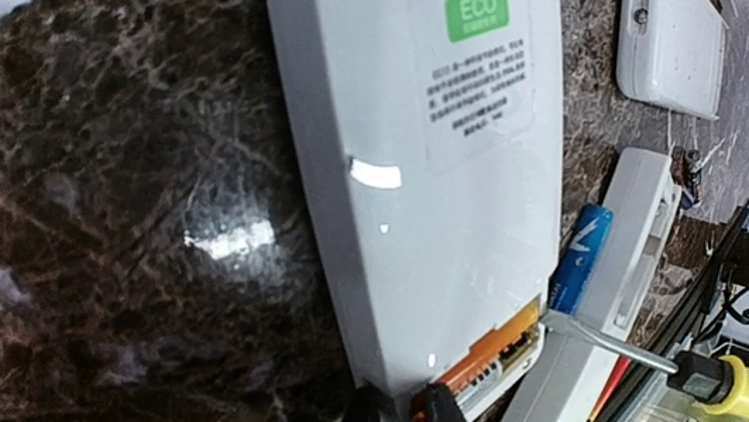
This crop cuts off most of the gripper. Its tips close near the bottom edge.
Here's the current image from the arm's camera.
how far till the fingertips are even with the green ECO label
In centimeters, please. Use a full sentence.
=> Counting only the direction the gripper points, the green ECO label is ahead of the jaw tips by 1.2 cm.
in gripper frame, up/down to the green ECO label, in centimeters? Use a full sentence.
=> Aligning the fingers with the green ECO label, as seen in the wrist camera, takes a vertical move of 7.7 cm up.
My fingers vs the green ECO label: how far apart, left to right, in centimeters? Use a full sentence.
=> Lining my fingers up with the green ECO label takes a sideways move of 1.1 cm right.
